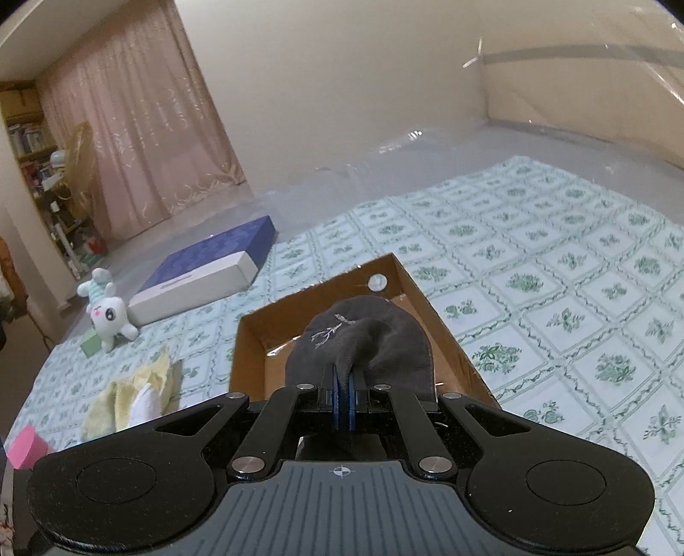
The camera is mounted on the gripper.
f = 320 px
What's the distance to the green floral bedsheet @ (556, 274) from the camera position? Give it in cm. 36.1
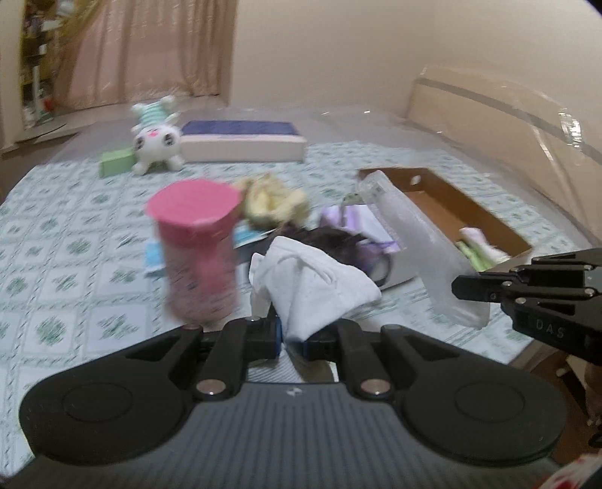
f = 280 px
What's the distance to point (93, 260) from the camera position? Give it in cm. 34.2
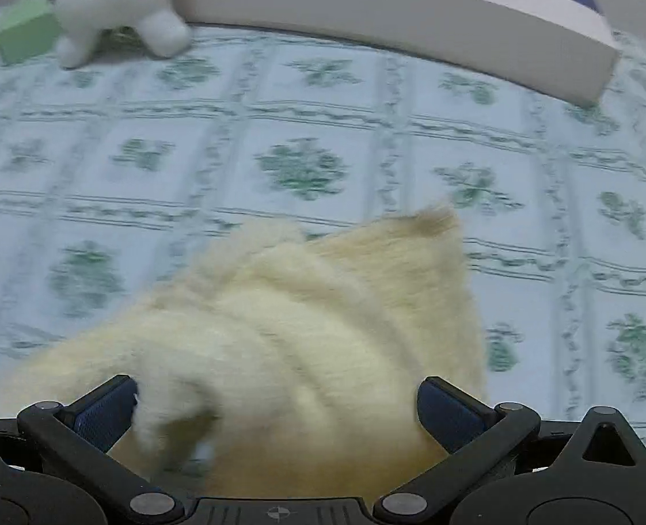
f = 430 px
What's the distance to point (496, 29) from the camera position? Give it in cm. 24.4
